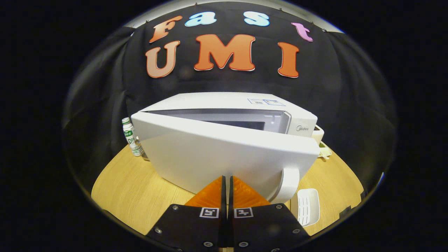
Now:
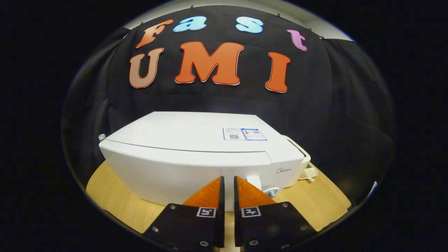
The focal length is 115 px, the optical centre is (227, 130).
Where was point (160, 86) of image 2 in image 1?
[179, 74]
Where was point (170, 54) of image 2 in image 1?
[186, 46]
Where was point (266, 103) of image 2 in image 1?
[281, 87]
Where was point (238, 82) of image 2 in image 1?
[253, 68]
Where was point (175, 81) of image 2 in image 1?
[194, 69]
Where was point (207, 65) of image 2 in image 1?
[223, 54]
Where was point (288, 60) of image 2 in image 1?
[297, 49]
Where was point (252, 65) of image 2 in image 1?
[264, 53]
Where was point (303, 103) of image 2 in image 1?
[315, 88]
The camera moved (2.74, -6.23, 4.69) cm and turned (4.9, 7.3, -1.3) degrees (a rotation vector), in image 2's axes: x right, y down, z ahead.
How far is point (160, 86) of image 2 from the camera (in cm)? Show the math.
Match in image 1: (179, 74)
Lens distortion: too large to triangulate
Depth by eye ≈ 52.7 cm
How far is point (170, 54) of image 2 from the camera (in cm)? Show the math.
Match in image 1: (186, 46)
Lens distortion: too large to triangulate
Depth by eye ≈ 44.2 cm
